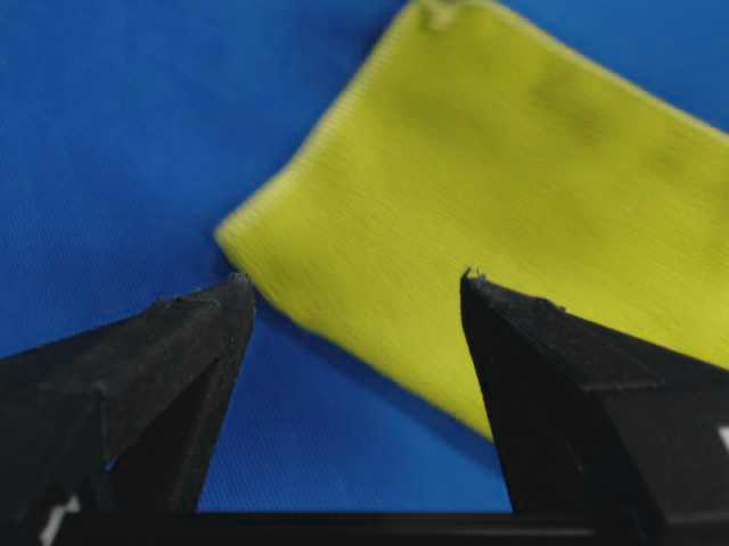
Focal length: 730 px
Tell me the distance from the viewpoint to the towel located at (490, 171). Use m. 0.226
Tell me the distance from the viewpoint to the spot at (594, 180). Use m. 0.225
Tell me the distance from the viewpoint to the spot at (75, 279). Use m. 0.202
Tell me the distance from the viewpoint to the spot at (436, 477). Use m. 0.186
